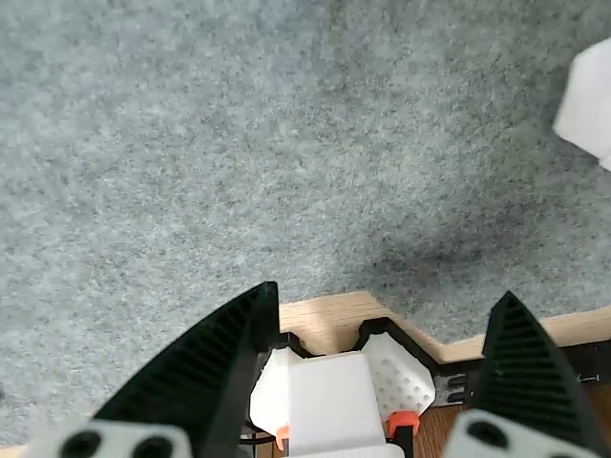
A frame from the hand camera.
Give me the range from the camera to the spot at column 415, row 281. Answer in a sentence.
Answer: I'd estimate 9.0 inches.
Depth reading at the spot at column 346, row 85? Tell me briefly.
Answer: 6.7 inches, roughly.
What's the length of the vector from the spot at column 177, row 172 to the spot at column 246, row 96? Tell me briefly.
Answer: Straight line: 1.8 inches.
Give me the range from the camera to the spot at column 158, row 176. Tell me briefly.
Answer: Looks like 7.4 inches.
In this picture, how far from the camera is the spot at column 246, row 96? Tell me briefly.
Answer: 6.7 inches, roughly.
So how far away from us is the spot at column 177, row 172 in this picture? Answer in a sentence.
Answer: That's 7.4 inches.
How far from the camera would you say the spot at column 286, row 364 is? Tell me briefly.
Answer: About 9.8 inches.
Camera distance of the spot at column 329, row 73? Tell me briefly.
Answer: Estimated at 6.6 inches.
